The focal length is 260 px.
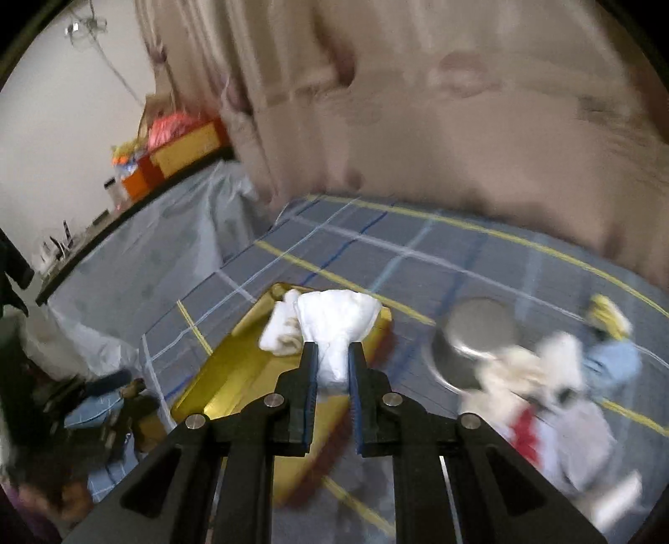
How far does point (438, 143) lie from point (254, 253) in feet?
1.35

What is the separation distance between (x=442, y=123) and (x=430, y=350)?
0.34m

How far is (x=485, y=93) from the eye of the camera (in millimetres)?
246

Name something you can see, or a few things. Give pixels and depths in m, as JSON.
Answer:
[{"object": "tray", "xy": [234, 377], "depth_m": 0.301}]

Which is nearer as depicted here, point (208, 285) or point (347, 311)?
point (347, 311)

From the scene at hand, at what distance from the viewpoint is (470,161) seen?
339 millimetres

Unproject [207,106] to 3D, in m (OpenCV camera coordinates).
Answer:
(-0.482, -0.679, 0.730)

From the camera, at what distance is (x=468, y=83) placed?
249mm

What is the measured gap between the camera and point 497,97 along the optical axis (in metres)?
0.24

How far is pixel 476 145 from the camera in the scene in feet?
1.03

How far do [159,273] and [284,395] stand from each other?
2.941 ft

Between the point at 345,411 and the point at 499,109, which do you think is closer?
the point at 345,411

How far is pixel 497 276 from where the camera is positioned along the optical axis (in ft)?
1.05

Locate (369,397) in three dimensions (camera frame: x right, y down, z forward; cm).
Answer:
(1.2, 3.8, 8.0)

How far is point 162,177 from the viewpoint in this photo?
0.66 m

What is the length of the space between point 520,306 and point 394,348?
182 millimetres

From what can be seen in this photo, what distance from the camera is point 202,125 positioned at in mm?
690

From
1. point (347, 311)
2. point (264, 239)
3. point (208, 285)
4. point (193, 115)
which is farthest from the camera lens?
point (193, 115)
